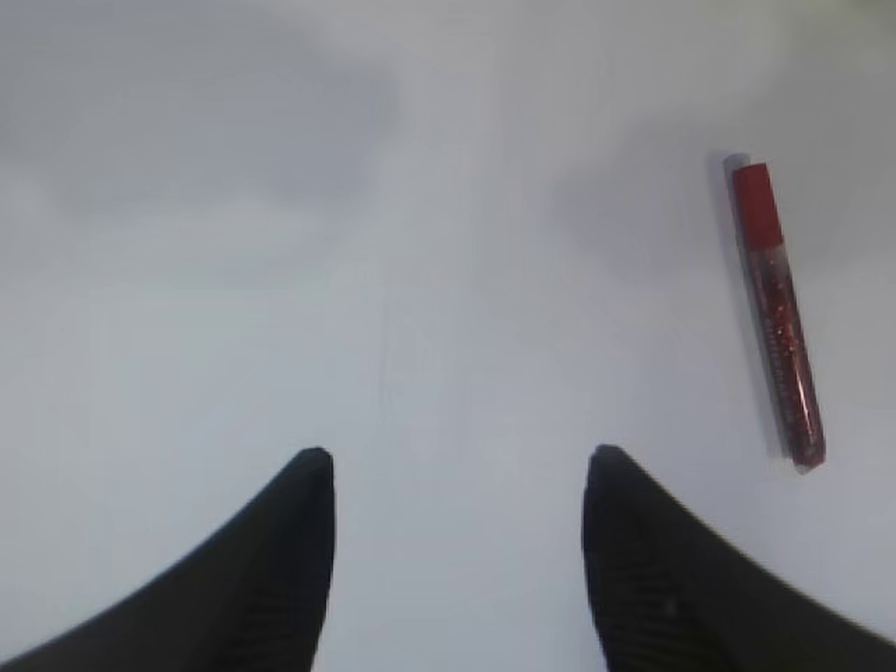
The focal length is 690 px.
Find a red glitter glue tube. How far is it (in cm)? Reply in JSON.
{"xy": [758, 213], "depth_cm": 26.8}
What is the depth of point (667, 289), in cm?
28.0
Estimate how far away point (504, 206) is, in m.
0.268
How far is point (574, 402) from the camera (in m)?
0.281
